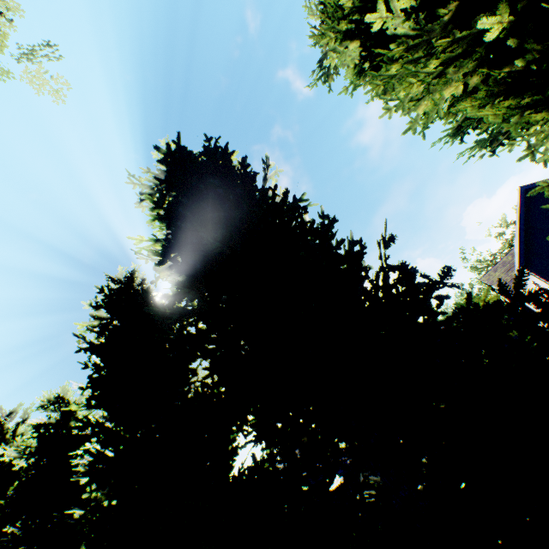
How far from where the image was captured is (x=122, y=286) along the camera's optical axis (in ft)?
34.3

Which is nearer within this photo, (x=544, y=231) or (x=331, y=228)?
(x=331, y=228)

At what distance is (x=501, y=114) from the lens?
4.14m

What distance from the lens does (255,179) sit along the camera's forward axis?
581 cm

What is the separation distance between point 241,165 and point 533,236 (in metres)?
26.8

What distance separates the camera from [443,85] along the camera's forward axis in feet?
16.5

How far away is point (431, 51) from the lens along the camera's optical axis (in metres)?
5.20

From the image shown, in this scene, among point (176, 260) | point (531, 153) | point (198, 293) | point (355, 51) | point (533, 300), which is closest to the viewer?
point (533, 300)

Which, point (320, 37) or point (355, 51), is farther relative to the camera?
point (320, 37)

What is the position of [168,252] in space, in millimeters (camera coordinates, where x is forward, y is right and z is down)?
(4480, -1729, -357)

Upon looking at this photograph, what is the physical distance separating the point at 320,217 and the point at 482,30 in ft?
12.4

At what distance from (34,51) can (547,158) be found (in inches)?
450

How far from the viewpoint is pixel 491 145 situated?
18.9ft

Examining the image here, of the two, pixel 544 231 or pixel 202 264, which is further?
pixel 544 231

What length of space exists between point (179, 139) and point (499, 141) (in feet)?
21.0

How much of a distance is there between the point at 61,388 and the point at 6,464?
5259 millimetres

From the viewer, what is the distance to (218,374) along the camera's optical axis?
4.16 m

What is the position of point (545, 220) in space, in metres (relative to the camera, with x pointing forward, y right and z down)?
(21.70, 21.40, -4.24)

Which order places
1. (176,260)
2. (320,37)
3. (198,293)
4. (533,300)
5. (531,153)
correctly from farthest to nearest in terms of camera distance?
(320,37) > (531,153) > (176,260) > (198,293) > (533,300)

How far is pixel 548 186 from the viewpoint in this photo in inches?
204

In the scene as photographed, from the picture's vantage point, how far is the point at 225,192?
5688mm

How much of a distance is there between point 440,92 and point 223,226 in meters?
4.90

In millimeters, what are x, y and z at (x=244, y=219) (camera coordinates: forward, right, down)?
(4918, -530, -991)
